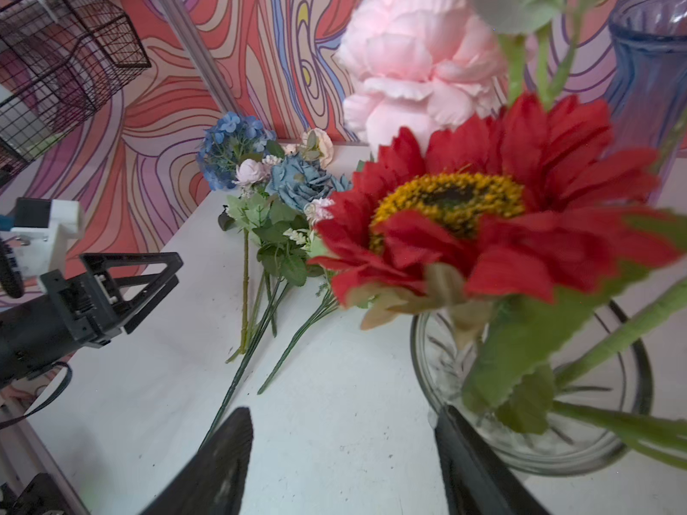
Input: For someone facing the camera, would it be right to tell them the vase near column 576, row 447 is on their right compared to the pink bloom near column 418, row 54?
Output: no
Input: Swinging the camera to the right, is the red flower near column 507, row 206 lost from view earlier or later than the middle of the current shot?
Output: later
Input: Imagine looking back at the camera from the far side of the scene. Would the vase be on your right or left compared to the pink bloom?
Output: left
